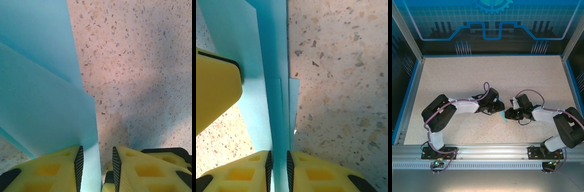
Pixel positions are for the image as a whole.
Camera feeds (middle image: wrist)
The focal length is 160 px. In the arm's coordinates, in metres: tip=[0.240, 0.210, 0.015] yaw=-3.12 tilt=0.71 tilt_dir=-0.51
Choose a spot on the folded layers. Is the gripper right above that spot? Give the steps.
Folded layers: pixel (272, 61)
Going straight down, the gripper lands at: (285, 154)
Error right in the picture ≈ -0.006 m
Error up in the picture ≈ 0.056 m
Picture right, in the arm's axes = (cos(yaw), sin(yaw)) = (cos(-3.12), sin(-3.12)) = (-1.000, -0.022)
Picture up, in the arm's axes = (-sin(yaw), cos(yaw)) = (0.022, -1.000)
Move = error right · picture right + error up · picture up = -0.006 · (-1.000, -0.022) + 0.056 · (0.022, -1.000) = (0.007, -0.056) m
Target = tip + move = (0.240, 0.210) + (0.007, -0.056) = (0.247, 0.154) m
Length of the move = √(0.007² + (-0.056)²) = 0.056 m
Lined up (within 0.02 m)? 0.056 ≥ 0.02, so no
